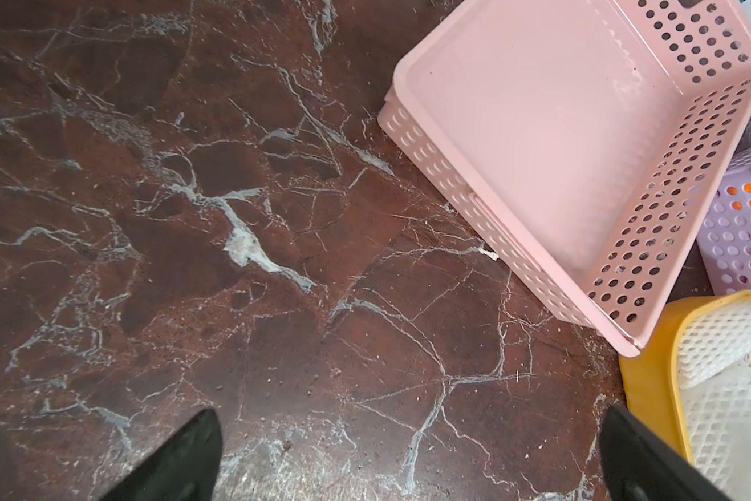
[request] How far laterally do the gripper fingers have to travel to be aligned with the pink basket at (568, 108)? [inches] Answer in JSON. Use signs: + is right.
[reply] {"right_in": 6.3}
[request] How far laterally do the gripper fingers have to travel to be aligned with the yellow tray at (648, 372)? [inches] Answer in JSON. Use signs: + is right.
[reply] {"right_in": 8.1}
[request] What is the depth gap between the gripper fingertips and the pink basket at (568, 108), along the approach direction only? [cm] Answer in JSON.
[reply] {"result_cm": 32.4}
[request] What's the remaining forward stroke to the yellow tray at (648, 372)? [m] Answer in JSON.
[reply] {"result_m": 0.173}
